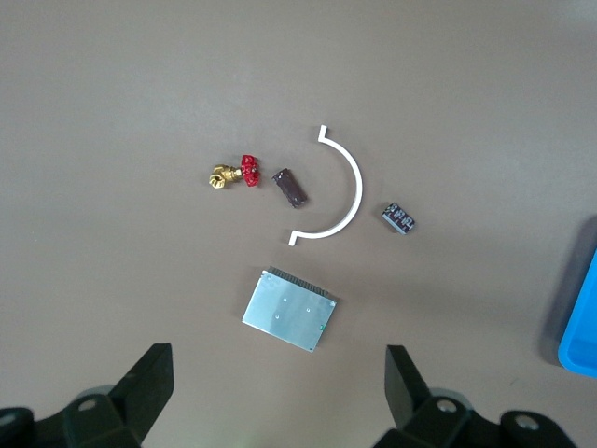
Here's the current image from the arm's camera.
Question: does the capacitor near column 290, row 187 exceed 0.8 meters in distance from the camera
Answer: No.

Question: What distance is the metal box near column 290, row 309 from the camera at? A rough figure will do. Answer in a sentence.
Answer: The picture puts the metal box near column 290, row 309 at a depth of 0.59 meters.

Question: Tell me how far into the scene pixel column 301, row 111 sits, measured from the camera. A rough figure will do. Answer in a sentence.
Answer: Relative to the camera, pixel column 301, row 111 sits at a depth of 0.58 meters.

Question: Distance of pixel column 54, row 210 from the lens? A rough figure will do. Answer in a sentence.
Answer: From the lens, pixel column 54, row 210 is about 0.64 meters away.

